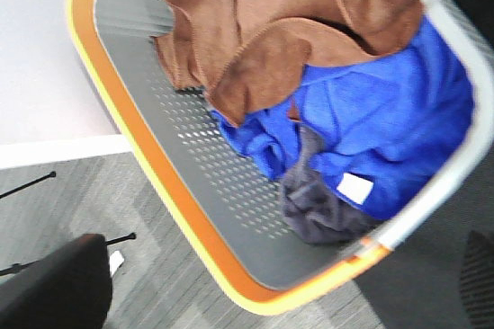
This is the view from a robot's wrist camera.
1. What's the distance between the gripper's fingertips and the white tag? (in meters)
0.292
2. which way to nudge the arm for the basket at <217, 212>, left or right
left
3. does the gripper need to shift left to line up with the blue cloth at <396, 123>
No
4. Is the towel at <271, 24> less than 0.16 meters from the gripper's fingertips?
No
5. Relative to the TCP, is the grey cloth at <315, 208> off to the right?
Yes
